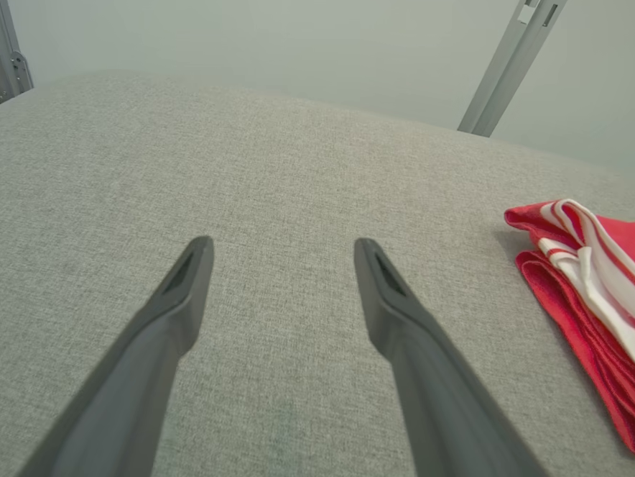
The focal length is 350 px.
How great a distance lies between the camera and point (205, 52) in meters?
0.668

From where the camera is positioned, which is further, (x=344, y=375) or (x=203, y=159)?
(x=203, y=159)

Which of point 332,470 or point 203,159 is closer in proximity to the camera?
point 332,470

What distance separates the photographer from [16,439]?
123 millimetres

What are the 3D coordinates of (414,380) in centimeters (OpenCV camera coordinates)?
(1.9, 2.7, 7.1)

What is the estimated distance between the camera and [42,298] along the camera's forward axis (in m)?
0.160

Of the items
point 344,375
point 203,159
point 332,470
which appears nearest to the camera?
point 332,470

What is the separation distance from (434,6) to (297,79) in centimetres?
26.5

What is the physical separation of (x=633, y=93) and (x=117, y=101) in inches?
34.06

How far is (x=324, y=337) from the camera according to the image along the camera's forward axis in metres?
0.182

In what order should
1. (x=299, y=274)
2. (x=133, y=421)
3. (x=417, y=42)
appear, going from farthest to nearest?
(x=417, y=42), (x=299, y=274), (x=133, y=421)

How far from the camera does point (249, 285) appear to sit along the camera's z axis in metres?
0.193

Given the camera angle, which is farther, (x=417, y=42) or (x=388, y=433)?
(x=417, y=42)

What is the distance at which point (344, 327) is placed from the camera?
0.620ft

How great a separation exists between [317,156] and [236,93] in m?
0.157

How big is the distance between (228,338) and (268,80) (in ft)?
2.132

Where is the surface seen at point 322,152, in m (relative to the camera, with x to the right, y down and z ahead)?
(0.005, -0.076, 0.310)

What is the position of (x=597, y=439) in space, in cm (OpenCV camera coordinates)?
(13.3, 9.6, 18.0)

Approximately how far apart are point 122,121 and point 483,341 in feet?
1.056

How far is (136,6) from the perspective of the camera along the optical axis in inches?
24.18

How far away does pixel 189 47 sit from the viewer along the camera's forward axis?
26.04 inches

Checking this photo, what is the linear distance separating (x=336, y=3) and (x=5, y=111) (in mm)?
546

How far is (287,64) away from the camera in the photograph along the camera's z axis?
67.8 centimetres
